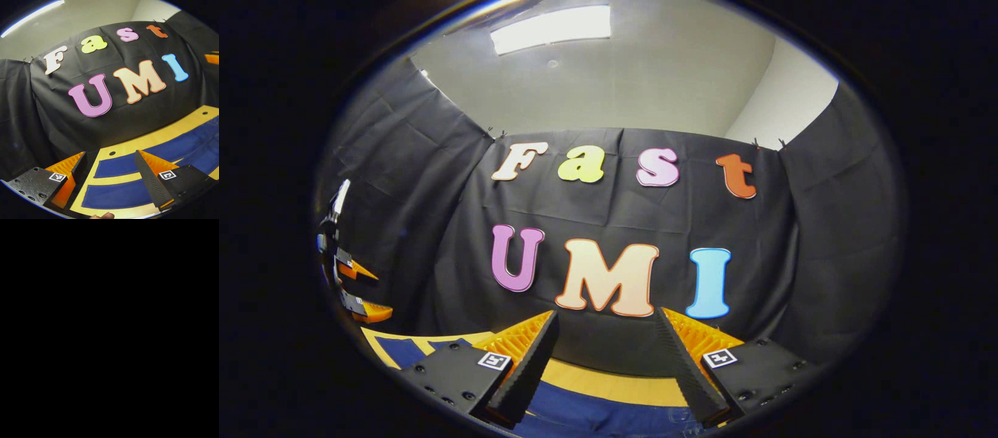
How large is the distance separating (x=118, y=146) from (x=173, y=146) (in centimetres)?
44.0

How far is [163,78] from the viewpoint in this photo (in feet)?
2.063

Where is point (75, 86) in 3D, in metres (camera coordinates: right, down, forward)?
(-0.267, -0.207, 0.708)

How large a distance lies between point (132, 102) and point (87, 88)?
1.161 feet

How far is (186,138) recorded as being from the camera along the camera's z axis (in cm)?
43.3

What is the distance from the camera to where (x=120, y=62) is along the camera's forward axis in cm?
66.1

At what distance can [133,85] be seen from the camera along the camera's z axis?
0.674m

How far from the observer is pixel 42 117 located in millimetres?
785

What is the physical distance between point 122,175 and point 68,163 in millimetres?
435

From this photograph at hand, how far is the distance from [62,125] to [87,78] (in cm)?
50.3

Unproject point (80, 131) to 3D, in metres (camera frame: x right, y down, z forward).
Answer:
(-0.249, 0.216, 0.786)

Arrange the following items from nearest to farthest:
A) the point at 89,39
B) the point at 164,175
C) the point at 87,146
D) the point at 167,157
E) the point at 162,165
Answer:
the point at 164,175 → the point at 162,165 → the point at 167,157 → the point at 89,39 → the point at 87,146

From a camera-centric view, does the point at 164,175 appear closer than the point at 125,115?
Yes

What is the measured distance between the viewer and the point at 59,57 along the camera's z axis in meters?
0.663

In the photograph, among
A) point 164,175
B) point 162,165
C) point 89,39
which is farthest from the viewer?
point 89,39

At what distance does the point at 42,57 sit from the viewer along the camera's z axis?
0.651m

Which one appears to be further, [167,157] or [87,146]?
[87,146]

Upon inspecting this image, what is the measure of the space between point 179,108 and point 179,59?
49.6cm

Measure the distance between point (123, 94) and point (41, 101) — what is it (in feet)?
2.432

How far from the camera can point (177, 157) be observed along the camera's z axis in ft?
1.095

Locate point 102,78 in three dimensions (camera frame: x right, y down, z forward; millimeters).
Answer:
(-48, -258, 683)

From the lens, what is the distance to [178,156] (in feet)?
1.121

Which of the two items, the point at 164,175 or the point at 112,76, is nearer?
the point at 164,175
